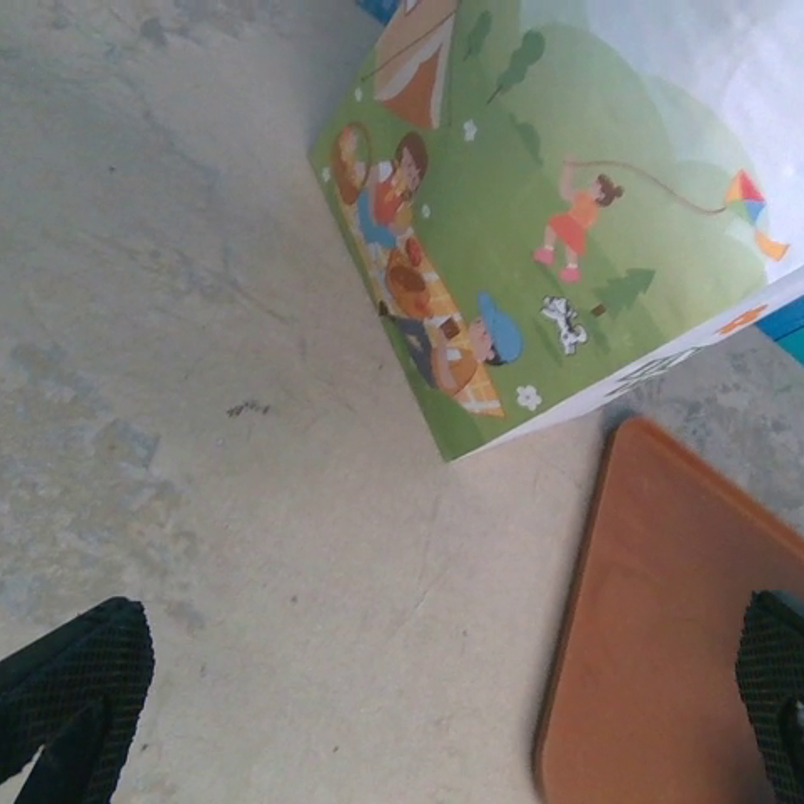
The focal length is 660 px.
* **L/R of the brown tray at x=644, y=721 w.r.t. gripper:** Right
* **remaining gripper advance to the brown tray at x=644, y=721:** 0.186 m
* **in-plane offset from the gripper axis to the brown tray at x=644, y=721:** Right 0.119 m; down 0.268 m
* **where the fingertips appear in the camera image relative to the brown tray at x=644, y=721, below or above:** Above
